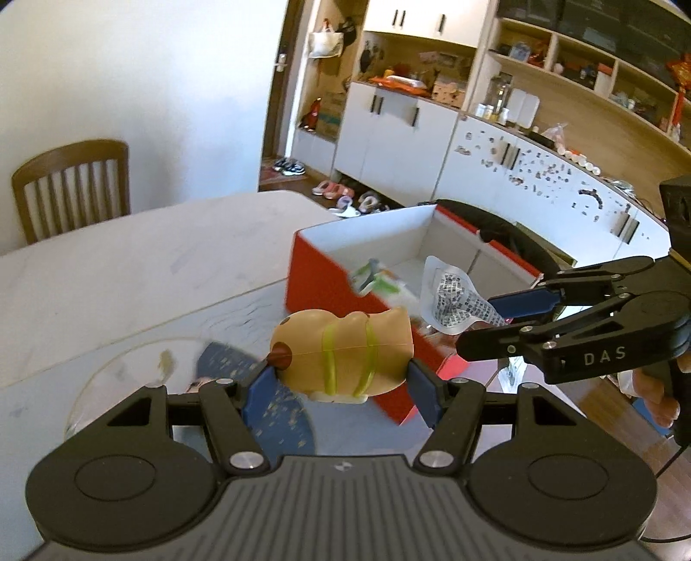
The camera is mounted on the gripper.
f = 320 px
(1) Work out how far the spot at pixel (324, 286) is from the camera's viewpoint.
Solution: Roughly 32.6 centimetres from the viewpoint.
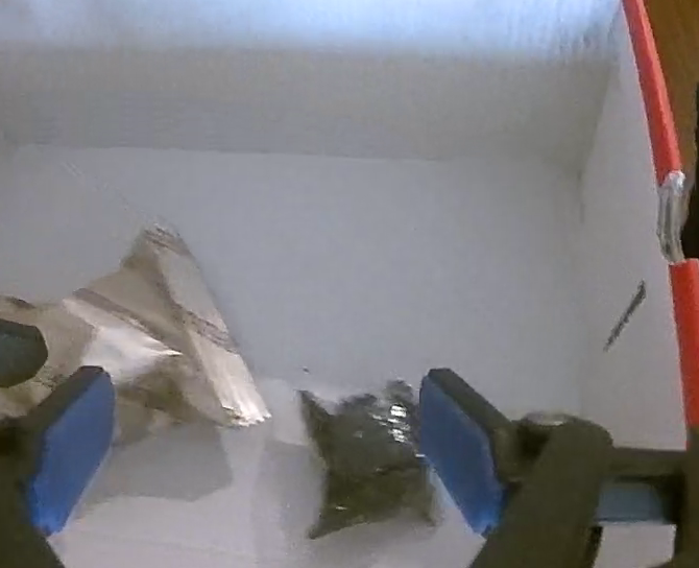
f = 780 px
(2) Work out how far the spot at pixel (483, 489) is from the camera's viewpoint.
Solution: Roughly 10.1 centimetres from the viewpoint.
